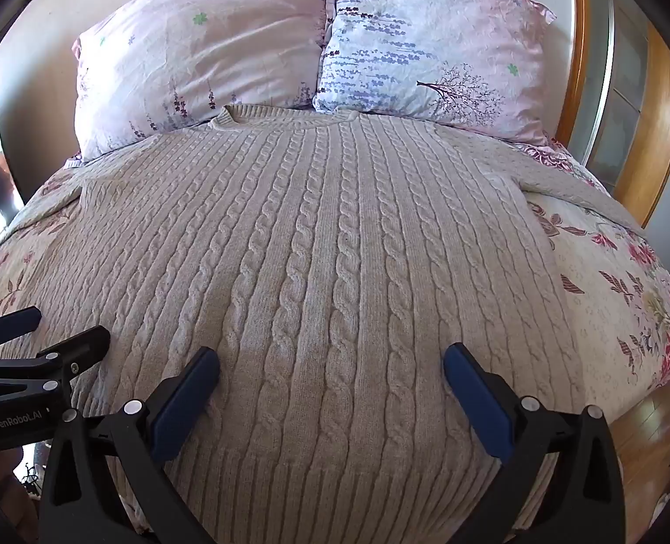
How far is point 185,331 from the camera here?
0.113 metres

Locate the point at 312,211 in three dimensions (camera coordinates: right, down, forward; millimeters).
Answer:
(-15, -40, 176)

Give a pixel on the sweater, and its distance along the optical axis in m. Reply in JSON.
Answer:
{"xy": [332, 250], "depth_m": 0.149}

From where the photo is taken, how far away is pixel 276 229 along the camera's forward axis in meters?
0.163

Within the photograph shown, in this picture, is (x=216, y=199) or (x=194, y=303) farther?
(x=216, y=199)

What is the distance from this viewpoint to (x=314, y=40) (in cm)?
31.4

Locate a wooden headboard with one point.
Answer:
[579,73]

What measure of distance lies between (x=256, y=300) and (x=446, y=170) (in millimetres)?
209

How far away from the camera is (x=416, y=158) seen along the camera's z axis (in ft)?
0.807

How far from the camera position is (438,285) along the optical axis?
134 mm

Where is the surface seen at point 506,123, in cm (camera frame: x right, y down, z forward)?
(27.3, -23.6, 31.8)

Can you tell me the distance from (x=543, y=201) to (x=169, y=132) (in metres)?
0.529

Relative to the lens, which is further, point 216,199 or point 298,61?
point 298,61

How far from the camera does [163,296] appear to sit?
12.7 centimetres

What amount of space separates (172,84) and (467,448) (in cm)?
52.0

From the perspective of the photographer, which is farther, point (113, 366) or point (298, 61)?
point (298, 61)

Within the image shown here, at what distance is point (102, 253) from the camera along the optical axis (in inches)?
5.99

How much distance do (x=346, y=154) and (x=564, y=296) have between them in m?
0.224

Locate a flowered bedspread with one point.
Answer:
(618,284)

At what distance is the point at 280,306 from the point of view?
12.5 cm
